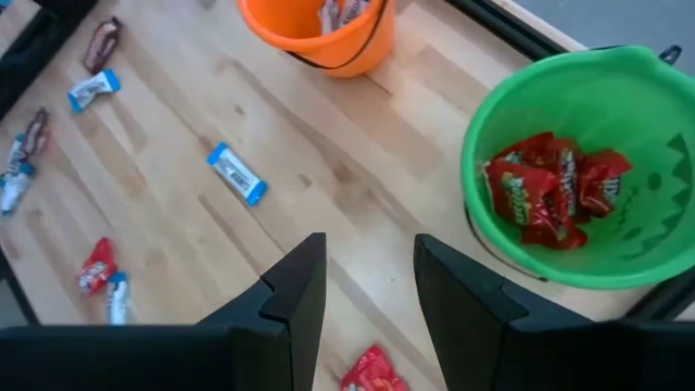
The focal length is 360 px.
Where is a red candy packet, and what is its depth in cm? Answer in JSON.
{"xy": [606, 164], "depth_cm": 29.6}
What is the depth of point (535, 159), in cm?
35.2
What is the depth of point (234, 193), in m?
0.471
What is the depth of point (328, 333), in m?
0.407
